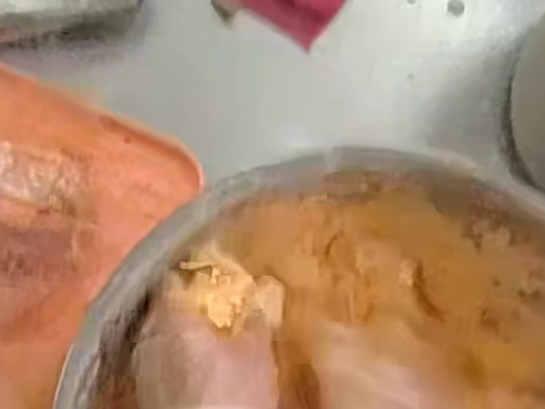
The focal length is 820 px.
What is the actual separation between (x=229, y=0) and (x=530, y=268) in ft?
0.943

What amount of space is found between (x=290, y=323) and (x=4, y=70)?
0.268 m

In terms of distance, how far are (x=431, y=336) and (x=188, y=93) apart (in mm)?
253

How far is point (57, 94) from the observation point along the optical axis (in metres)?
0.574

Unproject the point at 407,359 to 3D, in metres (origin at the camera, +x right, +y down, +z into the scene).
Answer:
(0.091, 0.105, 0.556)

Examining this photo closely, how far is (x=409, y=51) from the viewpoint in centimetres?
64.3

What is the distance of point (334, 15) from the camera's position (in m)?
0.633

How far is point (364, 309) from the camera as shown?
1.811 feet

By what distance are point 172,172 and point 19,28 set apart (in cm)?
14.5

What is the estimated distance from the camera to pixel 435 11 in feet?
2.102

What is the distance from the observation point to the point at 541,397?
0.547 meters

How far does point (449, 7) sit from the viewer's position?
0.641 metres

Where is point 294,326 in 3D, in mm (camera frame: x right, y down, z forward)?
(14, 82, 548)

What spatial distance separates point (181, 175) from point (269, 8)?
0.466 ft

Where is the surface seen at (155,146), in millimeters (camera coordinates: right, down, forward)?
(-85, -42, 592)

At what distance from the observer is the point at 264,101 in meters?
0.637

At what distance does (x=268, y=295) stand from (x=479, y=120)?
0.844 feet

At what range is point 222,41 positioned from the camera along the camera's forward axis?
62.3 centimetres
